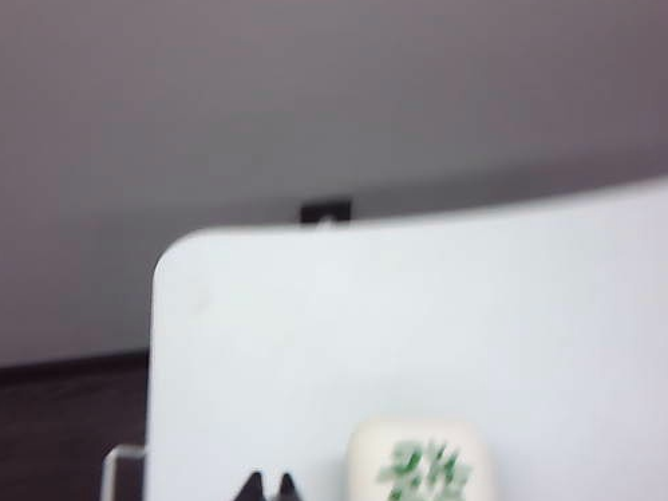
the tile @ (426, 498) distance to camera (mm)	335
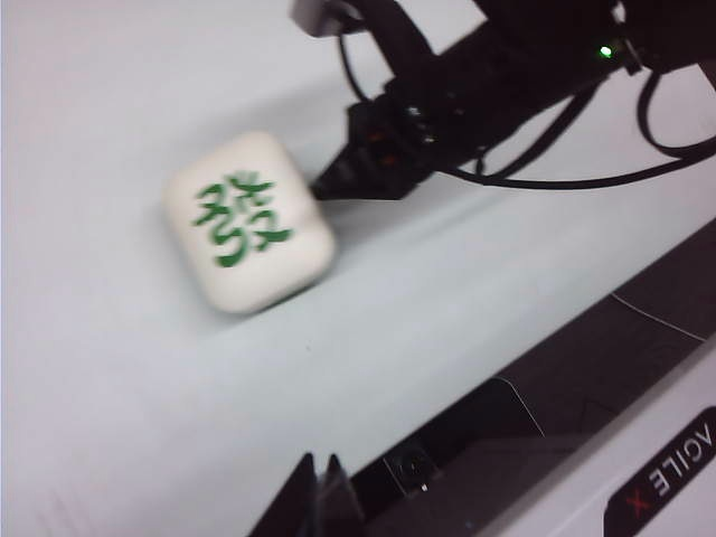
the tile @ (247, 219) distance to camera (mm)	308
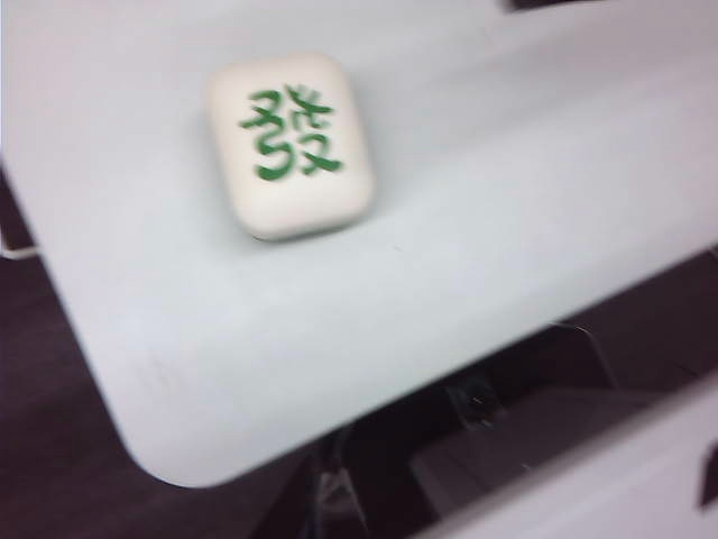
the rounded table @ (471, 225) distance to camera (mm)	357
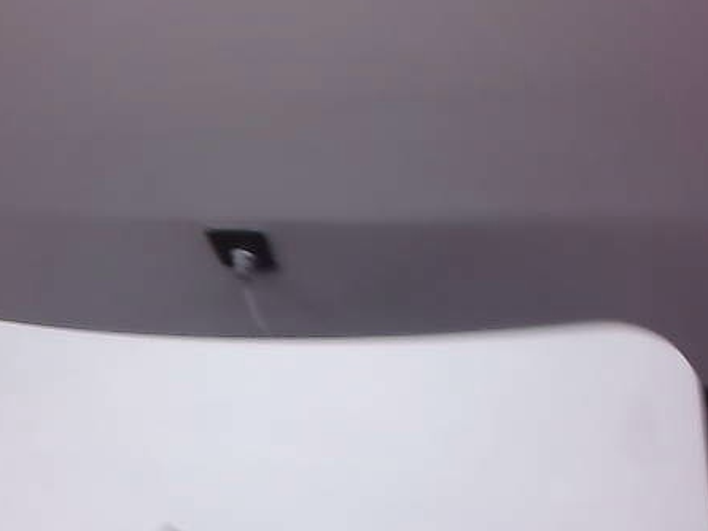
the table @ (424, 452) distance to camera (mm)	473
